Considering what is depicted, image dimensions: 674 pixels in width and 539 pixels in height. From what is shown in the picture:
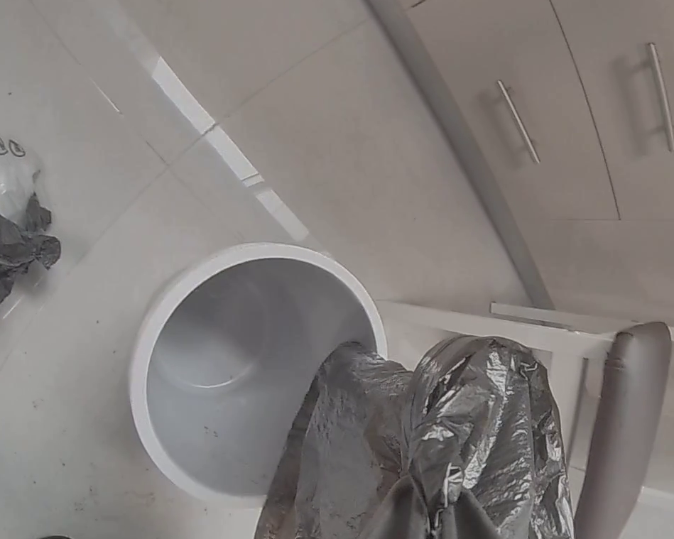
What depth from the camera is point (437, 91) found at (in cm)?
65.2

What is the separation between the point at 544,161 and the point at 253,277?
0.504 m

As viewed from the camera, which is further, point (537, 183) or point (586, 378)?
point (537, 183)

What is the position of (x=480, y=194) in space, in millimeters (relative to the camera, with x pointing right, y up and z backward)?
(323, 178, -794)

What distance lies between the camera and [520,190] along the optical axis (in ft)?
2.074

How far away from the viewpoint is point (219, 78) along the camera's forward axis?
0.493 meters

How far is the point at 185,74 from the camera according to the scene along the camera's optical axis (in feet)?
1.541

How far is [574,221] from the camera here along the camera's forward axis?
59.0 cm

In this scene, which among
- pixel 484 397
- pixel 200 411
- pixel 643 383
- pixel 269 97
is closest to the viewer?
pixel 484 397

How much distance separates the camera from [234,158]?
0.518 metres

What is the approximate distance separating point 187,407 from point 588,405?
1.572 feet

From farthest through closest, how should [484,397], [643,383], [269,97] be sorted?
1. [269,97]
2. [643,383]
3. [484,397]

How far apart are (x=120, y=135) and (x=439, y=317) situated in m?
0.500

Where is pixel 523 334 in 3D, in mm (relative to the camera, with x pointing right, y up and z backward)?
(226, -79, -406)

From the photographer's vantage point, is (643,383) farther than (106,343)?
No

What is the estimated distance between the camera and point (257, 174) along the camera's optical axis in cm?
53.7

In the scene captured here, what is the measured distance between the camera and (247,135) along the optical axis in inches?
20.58

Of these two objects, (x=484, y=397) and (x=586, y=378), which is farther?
(x=586, y=378)

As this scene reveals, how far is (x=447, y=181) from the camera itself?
73.8 centimetres

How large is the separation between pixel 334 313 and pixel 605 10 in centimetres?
48.3

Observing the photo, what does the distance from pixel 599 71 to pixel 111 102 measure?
628 mm

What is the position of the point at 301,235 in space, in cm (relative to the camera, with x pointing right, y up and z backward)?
(-5.6, 5.3, -58.0)

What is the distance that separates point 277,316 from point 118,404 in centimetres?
25.0
